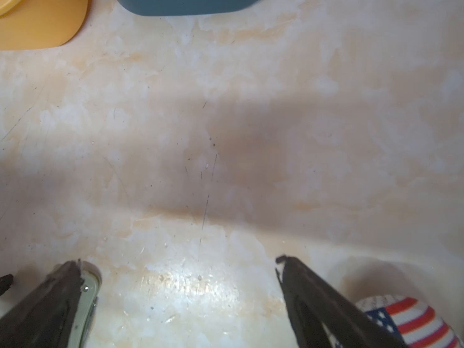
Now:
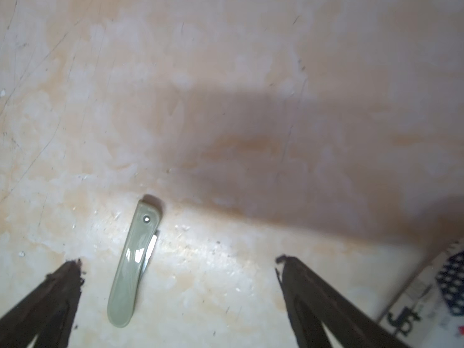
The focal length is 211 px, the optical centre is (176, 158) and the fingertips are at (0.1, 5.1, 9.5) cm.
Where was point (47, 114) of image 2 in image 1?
[3, 188]
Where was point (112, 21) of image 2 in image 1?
[58, 107]
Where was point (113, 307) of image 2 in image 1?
out of view
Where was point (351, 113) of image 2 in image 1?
[257, 183]
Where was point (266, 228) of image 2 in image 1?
[193, 293]
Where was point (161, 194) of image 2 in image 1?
[100, 262]
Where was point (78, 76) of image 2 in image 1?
[29, 154]
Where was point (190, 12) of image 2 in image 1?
[120, 99]
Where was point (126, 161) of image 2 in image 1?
[69, 230]
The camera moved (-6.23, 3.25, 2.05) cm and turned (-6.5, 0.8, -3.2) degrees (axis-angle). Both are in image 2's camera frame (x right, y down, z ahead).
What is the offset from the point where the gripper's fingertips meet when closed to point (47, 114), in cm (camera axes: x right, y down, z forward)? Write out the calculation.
In image 1: (3, 188)
Lens distortion: small
With the camera's turn undone = (3, 188) rotated by (6.5, -0.8, 3.2) degrees = (-1, 154)
Parallax in x = -1 - 47 = -48 px
Pixels from centre = -1 - 176 = -177 px
Depth = (focal length * move right - pixels from centre * move ahead) / parallax = (211 * (-6.23) - (-177) * 2.05) / (-48) = (-1314.53 - (-362.85)) / (-48) = -951.68 / (-48) = 19.8 cm
Right of the camera ≈ -12.2 cm
Down from the camera ≈ -3.8 cm
Offset = (right, down, depth) - fingertips = (-12.2, -3.8, 19.8) - (0.1, 5.1, 9.5) = (-12.3, -8.9, 10.3) cm
Between the fingers? no
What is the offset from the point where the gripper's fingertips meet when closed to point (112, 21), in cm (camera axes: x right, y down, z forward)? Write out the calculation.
In image 1: (58, 107)
Lens distortion: small
With the camera's turn undone = (58, 107) rotated by (6.5, -0.8, 3.2) degrees = (53, 73)
Parallax in x = 53 - 112 = -59 px
Pixels from centre = 53 - 176 = -123 px
Depth = (focal length * move right - pixels from centre * move ahead) / parallax = (211 * (-6.23) - (-123) * 2.05) / (-59) = (-1314.53 - (-252.15)) / (-59) = -1062.38 / (-59) = 18.0 cm
Right of the camera ≈ -5.5 cm
Down from the camera ≈ -10.8 cm
Offset = (right, down, depth) - fingertips = (-5.5, -10.8, 18.0) - (0.1, 5.1, 9.5) = (-5.6, -15.9, 8.5) cm
Between the fingers? no
